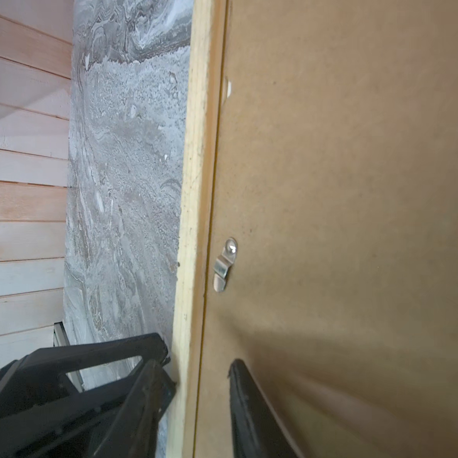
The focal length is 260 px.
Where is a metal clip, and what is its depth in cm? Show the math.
Location: (225, 259)
Endpoints: (214, 289), (233, 238)
Span in the image = √((233 − 214)² + (289 − 238)²) = 54 px
Real span ≈ 2.4 cm
Depth = focal length × real span ÷ span in the image = 260 × 2.4 ÷ 54 = 11.6 cm
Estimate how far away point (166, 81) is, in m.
0.172
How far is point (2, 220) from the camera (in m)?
0.467
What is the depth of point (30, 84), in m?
0.446
